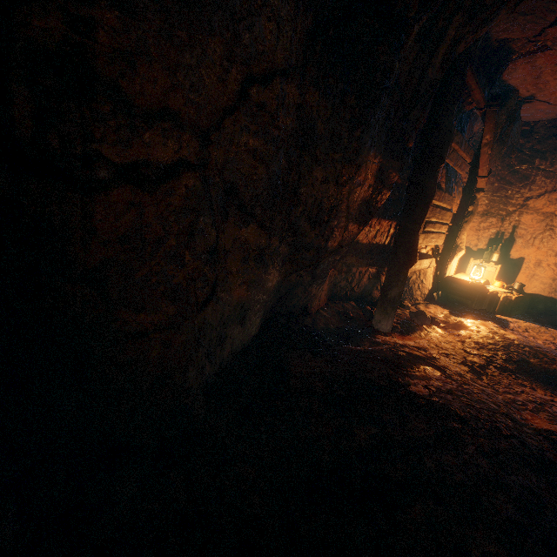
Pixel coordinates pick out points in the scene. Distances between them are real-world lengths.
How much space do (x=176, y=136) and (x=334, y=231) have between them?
258 centimetres

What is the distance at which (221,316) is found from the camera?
9.48 ft

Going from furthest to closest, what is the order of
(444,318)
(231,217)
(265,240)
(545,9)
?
(444,318) → (545,9) → (265,240) → (231,217)

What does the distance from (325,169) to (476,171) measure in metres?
4.60

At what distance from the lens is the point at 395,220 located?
5.64 meters

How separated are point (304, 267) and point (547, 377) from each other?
12.3ft

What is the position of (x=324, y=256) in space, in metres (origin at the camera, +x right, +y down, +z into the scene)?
(0.69, -0.34, 4.22)

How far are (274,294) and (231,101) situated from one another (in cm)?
252

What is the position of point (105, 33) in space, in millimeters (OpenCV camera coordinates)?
(-924, -1310, 1489)

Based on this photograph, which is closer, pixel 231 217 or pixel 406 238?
pixel 231 217

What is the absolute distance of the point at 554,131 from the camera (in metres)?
6.57

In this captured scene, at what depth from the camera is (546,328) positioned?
18.1 feet

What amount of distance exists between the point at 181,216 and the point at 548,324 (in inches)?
313

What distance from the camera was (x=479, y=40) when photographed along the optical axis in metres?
3.50

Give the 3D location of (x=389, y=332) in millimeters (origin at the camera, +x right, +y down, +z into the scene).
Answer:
(1847, 906, 4637)

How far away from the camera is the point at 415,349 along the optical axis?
419cm

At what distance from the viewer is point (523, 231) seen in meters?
7.21

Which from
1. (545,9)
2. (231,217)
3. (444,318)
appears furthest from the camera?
(444,318)

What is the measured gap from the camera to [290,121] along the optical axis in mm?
2791

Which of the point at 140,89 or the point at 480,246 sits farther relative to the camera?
the point at 480,246

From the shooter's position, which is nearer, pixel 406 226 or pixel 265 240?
pixel 265 240

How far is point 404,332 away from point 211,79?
176 inches

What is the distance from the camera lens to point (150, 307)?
197 centimetres
